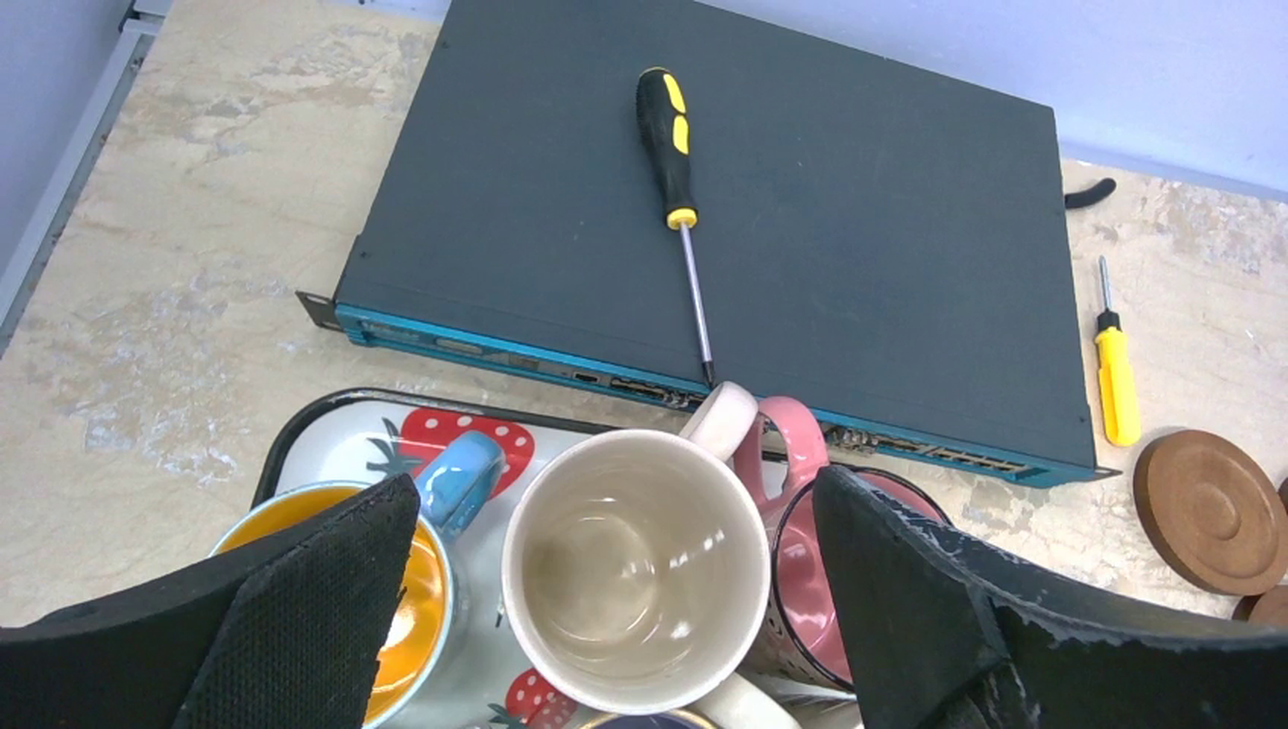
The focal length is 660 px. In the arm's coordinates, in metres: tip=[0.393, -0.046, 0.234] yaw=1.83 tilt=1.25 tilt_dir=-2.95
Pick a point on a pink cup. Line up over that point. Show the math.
Pink cup: pixel (798, 652)
Going straight down, the gripper lands at: (557, 577)
Error right in the picture ≈ 0.081 m
Error up in the picture ≈ -0.036 m
Picture right, in the arm's axes = (cos(yaw), sin(yaw)) = (cos(1.83), sin(1.83)) = (-0.256, 0.967)
Picture up, in the arm's axes = (-sin(yaw), cos(yaw)) = (-0.967, -0.256)
Move = error right × picture right + error up × picture up = 0.081 × (-0.256, 0.967) + (-0.036) × (-0.967, -0.256) = (0.014, 0.088) m
Goal = tip + move = (0.393, -0.046) + (0.014, 0.088) = (0.407, 0.042) m
Length of the move = √(0.014² + 0.088²) = 0.089 m
Lined up before the move (within 0.02 m)? 0.089 ≥ 0.02, so no
